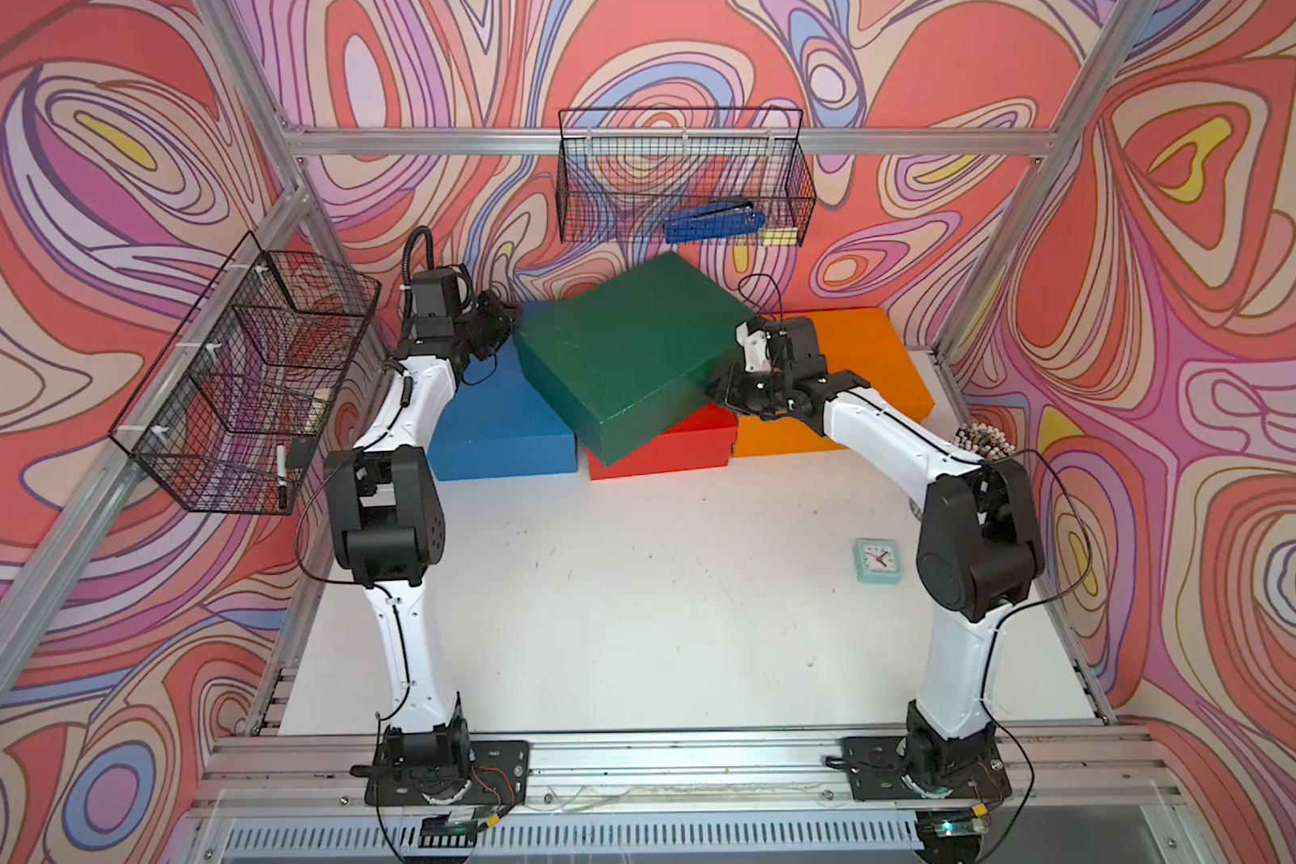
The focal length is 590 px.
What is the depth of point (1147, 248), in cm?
76.7
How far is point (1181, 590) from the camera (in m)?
0.723
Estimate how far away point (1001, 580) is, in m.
0.530
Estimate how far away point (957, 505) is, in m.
0.515
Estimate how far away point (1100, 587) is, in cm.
85.4
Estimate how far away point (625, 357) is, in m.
0.891
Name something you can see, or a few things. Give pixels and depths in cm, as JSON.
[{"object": "small mint green clock", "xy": [878, 565], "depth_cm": 91.1}, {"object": "blue stapler in basket", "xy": [718, 220], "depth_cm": 83.1}]
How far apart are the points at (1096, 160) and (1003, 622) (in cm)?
71.7
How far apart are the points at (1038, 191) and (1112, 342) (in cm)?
30.1
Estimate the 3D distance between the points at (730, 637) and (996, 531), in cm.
43.3
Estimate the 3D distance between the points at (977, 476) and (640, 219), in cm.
71.6
